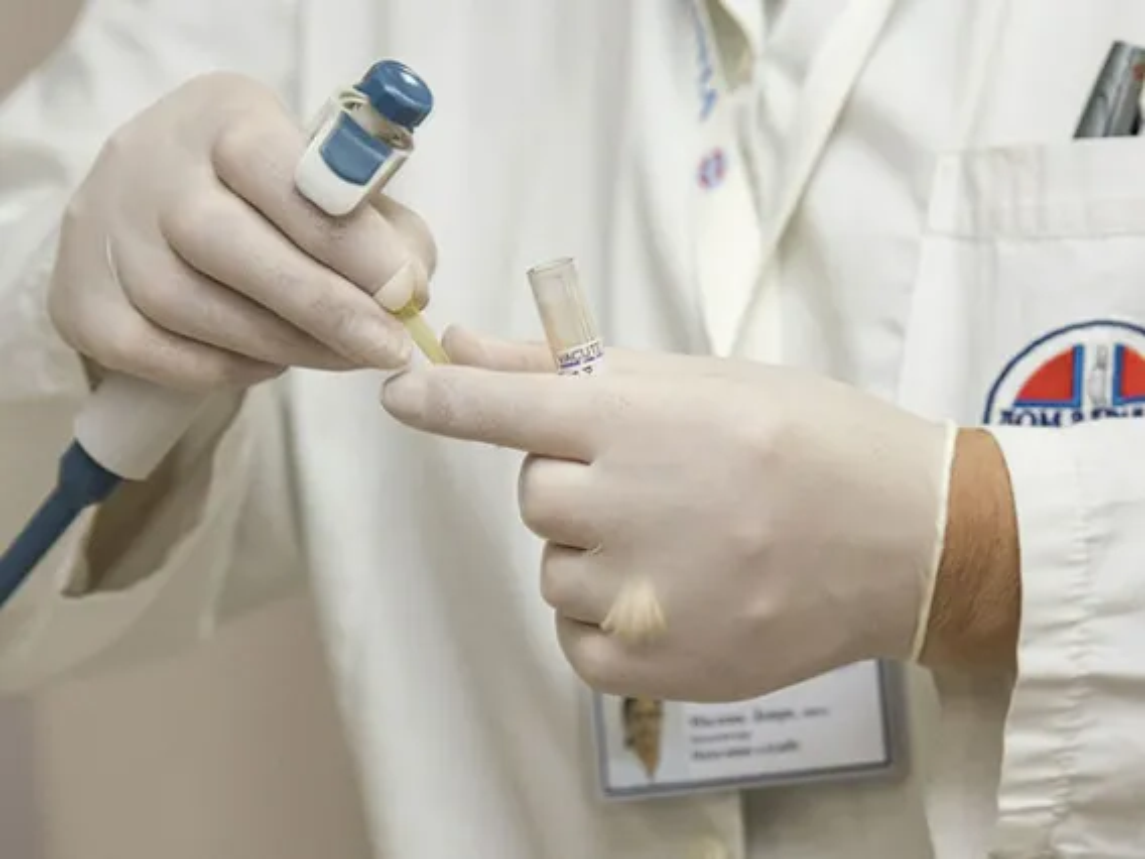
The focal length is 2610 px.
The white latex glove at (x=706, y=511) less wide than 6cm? No.
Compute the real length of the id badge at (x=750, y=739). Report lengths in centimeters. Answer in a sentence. Physically, the id badge at (x=750, y=739) is about 9.8cm in length.
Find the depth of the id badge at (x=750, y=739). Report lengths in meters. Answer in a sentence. The camera sees the id badge at (x=750, y=739) at a depth of 0.843m.
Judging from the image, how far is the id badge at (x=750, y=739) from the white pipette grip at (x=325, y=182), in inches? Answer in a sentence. In the real scene, the id badge at (x=750, y=739) and the white pipette grip at (x=325, y=182) are separated by 9.2in, point to point.
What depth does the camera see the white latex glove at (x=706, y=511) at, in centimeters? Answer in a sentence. The estimated depth of the white latex glove at (x=706, y=511) from the camera is 75.8cm.
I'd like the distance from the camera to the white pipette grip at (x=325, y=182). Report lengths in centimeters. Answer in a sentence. From the viewpoint of this photo, the white pipette grip at (x=325, y=182) is 75.1cm away.
